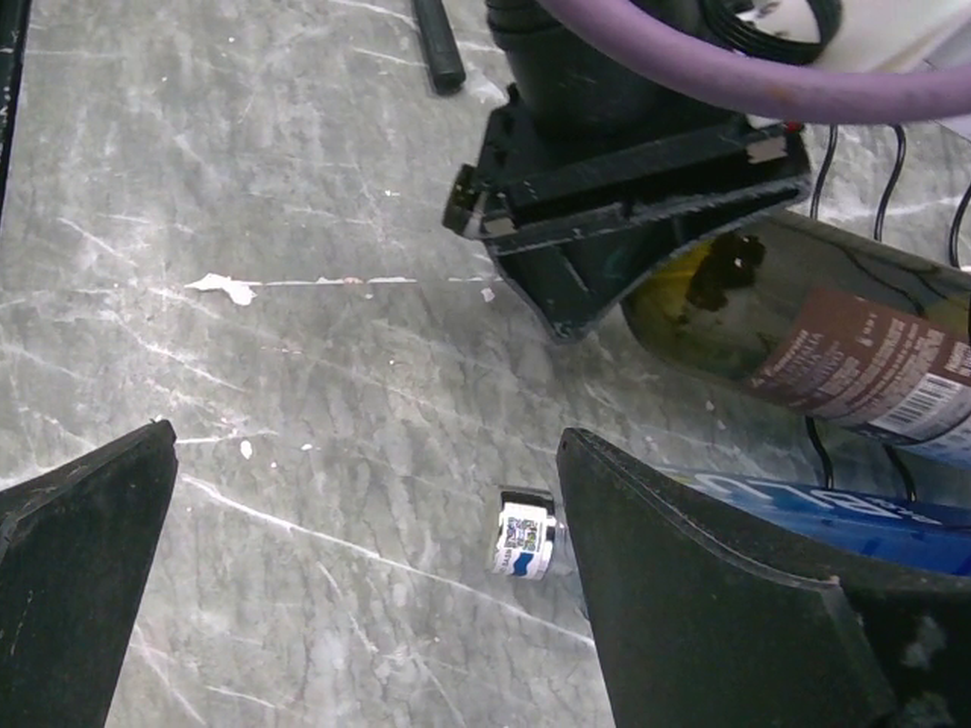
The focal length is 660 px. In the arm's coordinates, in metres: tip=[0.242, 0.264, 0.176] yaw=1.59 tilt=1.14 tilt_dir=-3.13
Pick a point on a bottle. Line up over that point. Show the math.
Bottle: pixel (794, 311)
Going straight down, the gripper lands at: (373, 495)
Gap right in the image ≈ 0.156 m
Gap up in the image ≈ 0.059 m
Image right, in the arm's axes = (cos(yaw), sin(yaw)) = (cos(1.59), sin(1.59)) = (-0.019, 1.000)
Image up, in the arm's axes = (-sin(yaw), cos(yaw)) = (-1.000, -0.019)
Move = gap right · image right + gap up · image up = 0.156 · (-0.019, 1.000) + 0.059 · (-1.000, -0.019) = (-0.062, 0.155) m
Goal = tip + move = (0.242, 0.264) + (-0.062, 0.155) = (0.180, 0.419) m
Length of the move = √((-0.062)² + 0.155²) = 0.167 m
Lined up before moving (within 0.02 m)? 0.167 ≥ 0.02, so no
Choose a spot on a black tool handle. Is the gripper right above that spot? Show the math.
Black tool handle: pixel (440, 52)
Going straight down, the gripper lands at: (373, 495)
Gap right in the image ≈ 0.037 m
Gap up in the image ≈ 0.237 m
Image right, in the arm's axes = (cos(yaw), sin(yaw)) = (cos(1.59), sin(1.59)) = (-0.019, 1.000)
Image up, in the arm's axes = (-sin(yaw), cos(yaw)) = (-1.000, -0.019)
Move = gap right · image right + gap up · image up = 0.037 · (-0.019, 1.000) + 0.237 · (-1.000, -0.019) = (-0.238, 0.032) m
Goal = tip + move = (0.242, 0.264) + (-0.238, 0.032) = (0.004, 0.296) m
Length of the move = √((-0.238)² + 0.032²) = 0.240 m
Lined up (within 0.02 m)? 0.240 ≥ 0.02, so no
